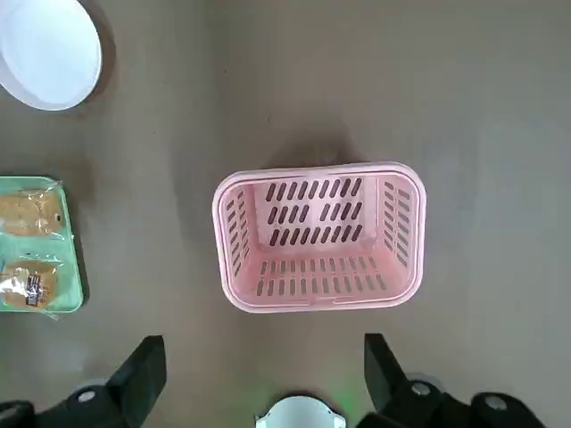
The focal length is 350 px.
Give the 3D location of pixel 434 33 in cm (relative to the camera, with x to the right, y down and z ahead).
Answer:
(22.2, -27.3, 51.3)

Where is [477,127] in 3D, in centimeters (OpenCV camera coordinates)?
(30.5, -14.0, 54.8)

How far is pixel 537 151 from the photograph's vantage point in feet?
1.818

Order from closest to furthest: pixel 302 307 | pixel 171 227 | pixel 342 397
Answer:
pixel 302 307 < pixel 171 227 < pixel 342 397

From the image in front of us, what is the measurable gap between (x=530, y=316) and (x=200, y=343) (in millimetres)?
630

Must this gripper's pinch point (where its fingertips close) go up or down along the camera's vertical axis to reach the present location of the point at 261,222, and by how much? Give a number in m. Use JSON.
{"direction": "up", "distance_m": 0.042}

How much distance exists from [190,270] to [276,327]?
0.197 metres

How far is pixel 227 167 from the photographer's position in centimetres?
58.3

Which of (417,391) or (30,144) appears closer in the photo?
(417,391)

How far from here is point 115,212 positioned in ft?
2.019

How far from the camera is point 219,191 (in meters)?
0.443

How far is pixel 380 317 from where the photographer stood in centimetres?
65.1

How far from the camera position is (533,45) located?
0.513 meters

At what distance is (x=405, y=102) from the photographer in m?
0.542

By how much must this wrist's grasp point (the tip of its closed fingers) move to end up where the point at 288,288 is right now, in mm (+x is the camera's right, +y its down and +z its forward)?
(11, 56, 368)

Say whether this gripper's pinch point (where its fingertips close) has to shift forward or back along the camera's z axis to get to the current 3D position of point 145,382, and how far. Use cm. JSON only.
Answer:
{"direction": "back", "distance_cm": 3.5}

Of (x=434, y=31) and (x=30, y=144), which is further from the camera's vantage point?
(x=30, y=144)

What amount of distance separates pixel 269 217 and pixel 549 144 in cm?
46.9

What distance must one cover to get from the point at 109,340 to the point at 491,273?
0.744m

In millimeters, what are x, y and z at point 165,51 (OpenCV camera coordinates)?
(-189, -257, 536)

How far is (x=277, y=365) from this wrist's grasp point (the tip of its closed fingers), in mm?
588

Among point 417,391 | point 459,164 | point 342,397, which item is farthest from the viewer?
point 342,397

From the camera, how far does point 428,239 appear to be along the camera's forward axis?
60.4 centimetres

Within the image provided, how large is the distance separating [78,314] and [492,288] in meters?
0.791

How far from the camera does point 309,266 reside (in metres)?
0.583

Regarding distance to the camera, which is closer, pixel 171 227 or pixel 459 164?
pixel 459 164

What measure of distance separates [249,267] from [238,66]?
32.1cm
